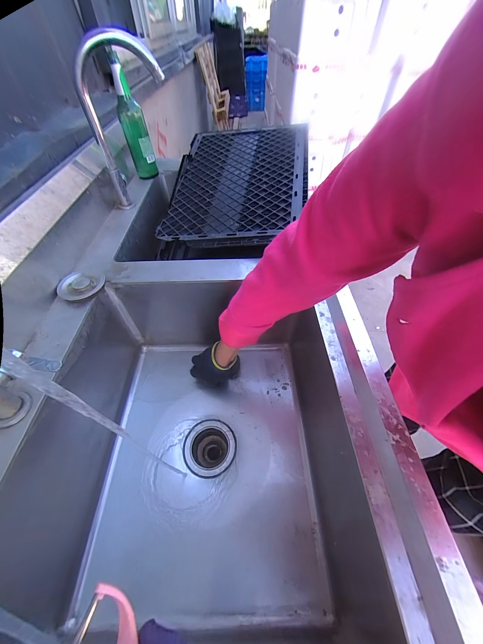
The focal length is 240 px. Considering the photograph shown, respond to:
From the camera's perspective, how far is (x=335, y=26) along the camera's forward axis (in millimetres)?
1176

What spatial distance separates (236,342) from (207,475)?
0.953 feet

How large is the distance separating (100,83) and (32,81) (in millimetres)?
296

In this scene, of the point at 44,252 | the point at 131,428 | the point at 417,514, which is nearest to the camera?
the point at 417,514

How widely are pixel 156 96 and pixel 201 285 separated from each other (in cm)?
101.0

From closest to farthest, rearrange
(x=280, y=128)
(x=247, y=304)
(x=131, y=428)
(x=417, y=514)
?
(x=417, y=514) → (x=247, y=304) → (x=131, y=428) → (x=280, y=128)

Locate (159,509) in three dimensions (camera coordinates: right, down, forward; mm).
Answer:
(-153, 351, 450)

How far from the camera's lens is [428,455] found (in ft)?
2.16

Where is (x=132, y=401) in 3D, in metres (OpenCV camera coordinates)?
(-0.262, 0.190, 0.580)

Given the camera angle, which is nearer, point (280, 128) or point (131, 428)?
point (131, 428)

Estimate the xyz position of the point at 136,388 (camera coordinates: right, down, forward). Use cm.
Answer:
(-26.1, 16.4, 59.8)

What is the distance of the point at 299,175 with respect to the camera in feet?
2.05

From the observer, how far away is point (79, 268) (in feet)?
1.59

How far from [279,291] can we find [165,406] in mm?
412

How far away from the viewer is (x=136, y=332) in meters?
0.62

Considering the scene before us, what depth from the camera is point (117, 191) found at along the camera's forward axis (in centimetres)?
63.7

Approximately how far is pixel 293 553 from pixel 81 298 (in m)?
0.58

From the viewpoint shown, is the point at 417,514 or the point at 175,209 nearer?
the point at 417,514

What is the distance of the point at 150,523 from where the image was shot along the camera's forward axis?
436 millimetres

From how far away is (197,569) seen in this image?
0.40m

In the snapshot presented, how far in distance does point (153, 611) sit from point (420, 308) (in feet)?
1.79

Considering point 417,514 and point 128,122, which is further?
point 128,122

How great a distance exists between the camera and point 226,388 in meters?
0.59
